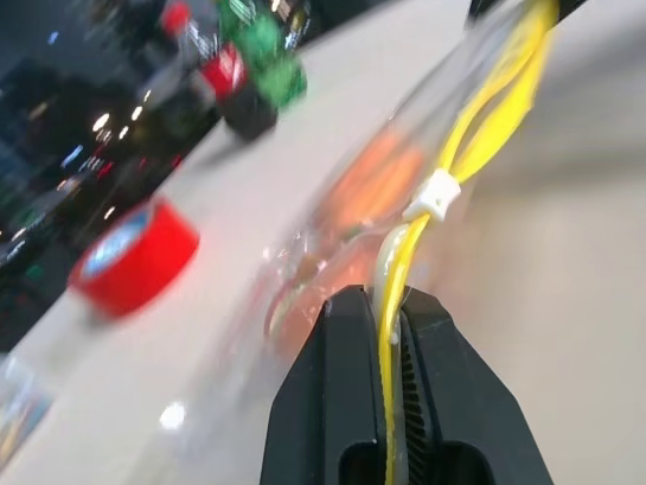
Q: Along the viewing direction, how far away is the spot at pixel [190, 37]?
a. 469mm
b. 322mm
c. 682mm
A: a. 469mm
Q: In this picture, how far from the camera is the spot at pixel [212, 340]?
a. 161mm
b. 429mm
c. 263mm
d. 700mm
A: c. 263mm
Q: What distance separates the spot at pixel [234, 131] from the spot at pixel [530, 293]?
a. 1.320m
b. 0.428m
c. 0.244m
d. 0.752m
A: b. 0.428m
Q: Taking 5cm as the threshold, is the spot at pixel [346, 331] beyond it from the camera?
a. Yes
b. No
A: a. Yes
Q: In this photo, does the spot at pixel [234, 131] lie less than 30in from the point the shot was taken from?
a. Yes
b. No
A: a. Yes
